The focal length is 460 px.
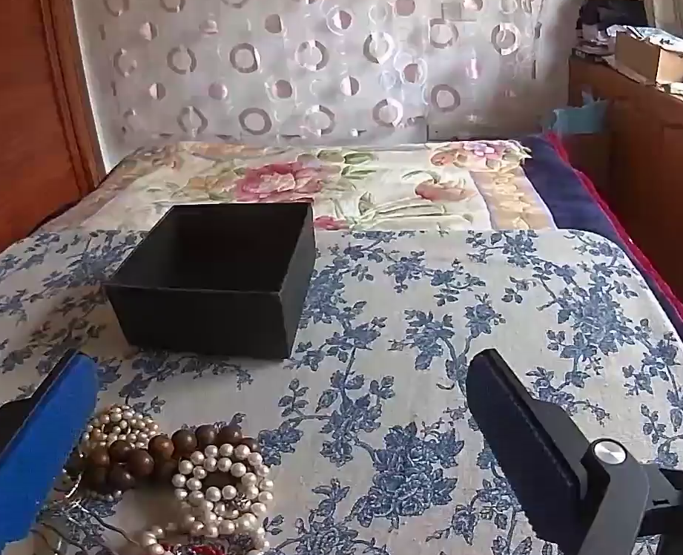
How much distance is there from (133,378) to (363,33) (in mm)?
2017

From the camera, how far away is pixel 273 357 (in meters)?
0.30

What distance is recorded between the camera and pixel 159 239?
0.36 meters

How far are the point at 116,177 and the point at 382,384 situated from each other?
4.353 feet

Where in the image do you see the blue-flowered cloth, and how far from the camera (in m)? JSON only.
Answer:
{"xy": [433, 396], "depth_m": 0.272}

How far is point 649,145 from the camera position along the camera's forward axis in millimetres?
1364

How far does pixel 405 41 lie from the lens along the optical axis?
191.2 cm

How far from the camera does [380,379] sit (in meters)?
0.29

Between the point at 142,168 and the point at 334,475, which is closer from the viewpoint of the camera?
the point at 334,475

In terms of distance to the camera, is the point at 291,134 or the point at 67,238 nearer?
the point at 67,238

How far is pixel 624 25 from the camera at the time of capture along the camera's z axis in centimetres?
153.5

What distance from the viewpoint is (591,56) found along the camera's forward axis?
1.74 m

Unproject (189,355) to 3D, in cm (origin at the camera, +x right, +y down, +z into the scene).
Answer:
(-10.7, 5.7, 31.0)

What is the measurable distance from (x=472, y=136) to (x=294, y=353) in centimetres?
205.6

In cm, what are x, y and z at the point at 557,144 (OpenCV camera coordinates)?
(73.2, -41.8, 135.8)

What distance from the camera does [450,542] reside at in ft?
0.63

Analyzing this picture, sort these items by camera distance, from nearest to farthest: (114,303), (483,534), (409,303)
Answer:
1. (483,534)
2. (114,303)
3. (409,303)

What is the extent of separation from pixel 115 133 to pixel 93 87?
0.29 meters
